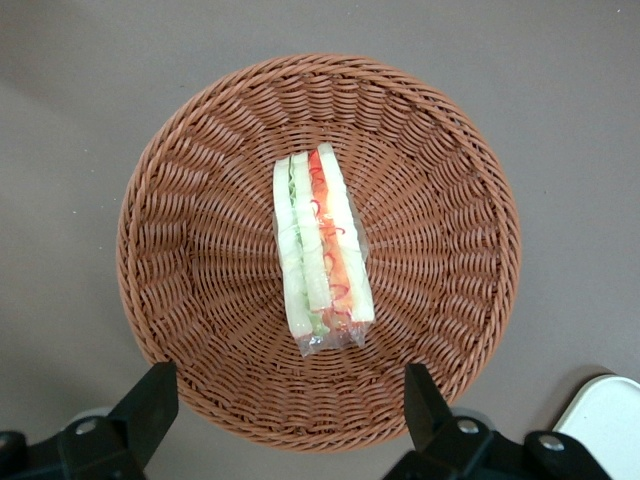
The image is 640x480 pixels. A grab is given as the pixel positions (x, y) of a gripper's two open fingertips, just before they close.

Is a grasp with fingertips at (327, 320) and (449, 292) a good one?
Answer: No

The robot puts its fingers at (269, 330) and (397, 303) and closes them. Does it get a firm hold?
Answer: Yes

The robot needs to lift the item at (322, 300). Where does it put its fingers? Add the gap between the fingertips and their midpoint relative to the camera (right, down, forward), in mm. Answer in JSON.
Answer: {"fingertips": [[279, 312], [381, 292]], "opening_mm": 63, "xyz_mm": [4, 34, 234]}

